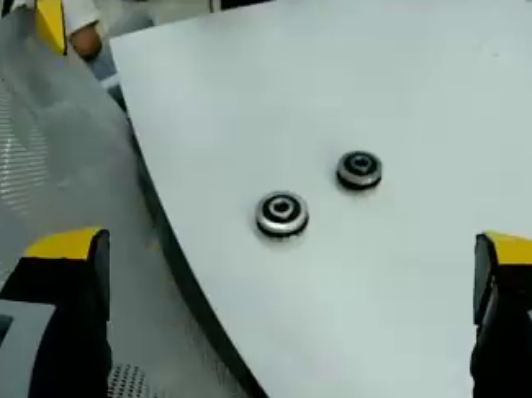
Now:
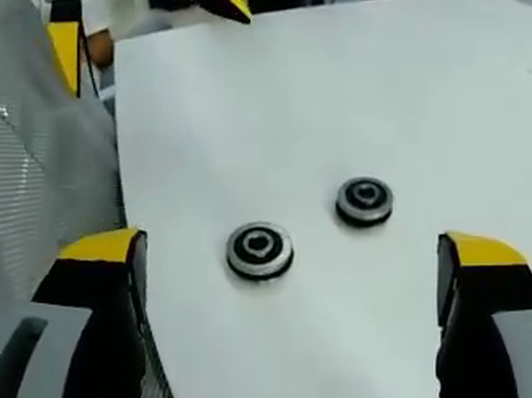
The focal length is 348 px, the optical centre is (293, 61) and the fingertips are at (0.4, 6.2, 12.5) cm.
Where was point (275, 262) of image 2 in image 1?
[295, 222]
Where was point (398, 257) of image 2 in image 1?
[392, 217]
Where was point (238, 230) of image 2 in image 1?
[264, 197]
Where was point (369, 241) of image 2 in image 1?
[366, 203]
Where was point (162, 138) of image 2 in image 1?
[175, 123]
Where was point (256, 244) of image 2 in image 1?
[279, 208]
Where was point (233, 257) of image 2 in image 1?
[261, 219]
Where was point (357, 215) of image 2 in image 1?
[355, 181]
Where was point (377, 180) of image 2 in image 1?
[368, 153]
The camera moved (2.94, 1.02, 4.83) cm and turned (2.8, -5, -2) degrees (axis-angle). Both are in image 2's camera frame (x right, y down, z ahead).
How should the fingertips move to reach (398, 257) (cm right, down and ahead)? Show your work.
Same point in image 1: (392, 217)
Lens distortion: too large to triangulate
Estimated depth: about 19.8 cm
Right of the camera: about 7.0 cm
Down from the camera: about 13.1 cm
From the fingertips = (right, down, depth) - fingertips = (7.0, 13.1, 19.8) - (0.4, 6.2, 12.5) = (6.6, 6.9, 7.3) cm
Would the fingertips close on that exact spot? no
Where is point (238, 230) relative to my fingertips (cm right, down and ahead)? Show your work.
Same point in image 1: (264, 197)
Lens distortion: significant, but it mostly cancels in the depth
Corrected for the turn = (264, 197) rotated by (-2.8, 5, 2) degrees = (289, 216)
Shift in x = 289 - 238 = 51 px
Pixels from centre = 289 - 293 = -4 px
Depth = (focal length * move right - pixels from centre * move ahead) / shift = (348 * 2.94 - (-4) * 4.83) / 51 = (1023.12 - (-19.32)) / 51 = 1042.44 / 51 = 20.4 cm
Right of the camera: about -3.6 cm
Down from the camera: about 10.9 cm
From the fingertips = (right, down, depth) - fingertips = (-3.6, 10.9, 20.4) - (0.4, 6.2, 12.5) = (-4.0, 4.7, 7.9) cm
Would the fingertips close on that exact spot? no
